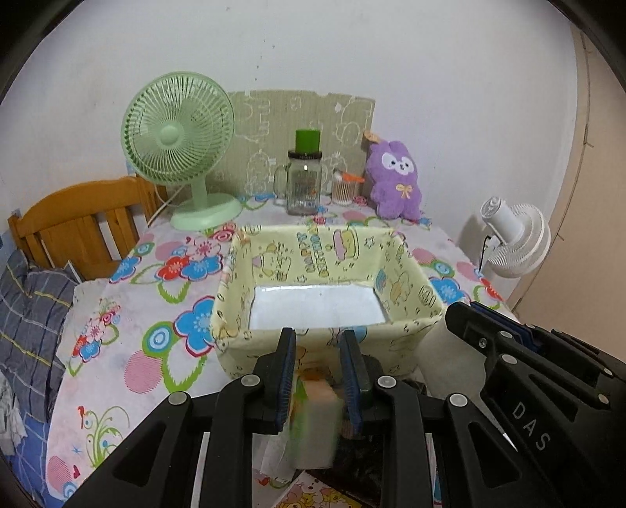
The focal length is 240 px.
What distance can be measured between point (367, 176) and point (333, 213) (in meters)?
0.17

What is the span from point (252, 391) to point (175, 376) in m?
0.21

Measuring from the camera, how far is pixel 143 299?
292mm

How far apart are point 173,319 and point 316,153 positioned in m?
0.40

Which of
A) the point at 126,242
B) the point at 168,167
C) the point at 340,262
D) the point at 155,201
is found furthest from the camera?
the point at 126,242

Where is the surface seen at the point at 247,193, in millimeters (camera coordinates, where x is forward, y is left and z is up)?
(608, 183, 215)

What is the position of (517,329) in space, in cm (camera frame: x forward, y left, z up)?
(9.7, -11.3, -3.2)

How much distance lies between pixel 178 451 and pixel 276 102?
2.065 feet

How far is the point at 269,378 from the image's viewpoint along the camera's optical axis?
0.08m

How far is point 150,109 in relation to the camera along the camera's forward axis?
0.25 meters

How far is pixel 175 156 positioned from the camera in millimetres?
319

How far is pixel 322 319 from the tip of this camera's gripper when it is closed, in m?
0.16

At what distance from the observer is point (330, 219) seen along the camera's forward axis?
0.52 metres

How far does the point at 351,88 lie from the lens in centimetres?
46.3

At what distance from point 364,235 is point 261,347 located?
0.19 meters

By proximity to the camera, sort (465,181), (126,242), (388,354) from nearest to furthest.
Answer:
(388,354) → (126,242) → (465,181)

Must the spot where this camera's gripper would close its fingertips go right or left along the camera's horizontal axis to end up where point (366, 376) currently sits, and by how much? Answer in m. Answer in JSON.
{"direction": "right", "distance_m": 0.019}

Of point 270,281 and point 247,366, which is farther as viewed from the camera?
point 270,281

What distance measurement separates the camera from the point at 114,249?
600 mm

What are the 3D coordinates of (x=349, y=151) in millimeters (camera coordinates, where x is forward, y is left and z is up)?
(575, -89, 322)

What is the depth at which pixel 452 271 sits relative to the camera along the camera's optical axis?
1.303ft

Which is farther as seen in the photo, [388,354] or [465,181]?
[465,181]

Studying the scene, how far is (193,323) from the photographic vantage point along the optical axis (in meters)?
0.27

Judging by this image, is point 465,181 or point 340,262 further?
point 465,181

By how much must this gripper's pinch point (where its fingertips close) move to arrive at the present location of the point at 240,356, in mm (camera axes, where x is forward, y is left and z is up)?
(33, 55, -27)

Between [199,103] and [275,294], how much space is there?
32.5 centimetres

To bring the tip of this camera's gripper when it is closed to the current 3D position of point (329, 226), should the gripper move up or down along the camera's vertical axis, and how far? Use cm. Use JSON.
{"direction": "up", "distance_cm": 9.0}
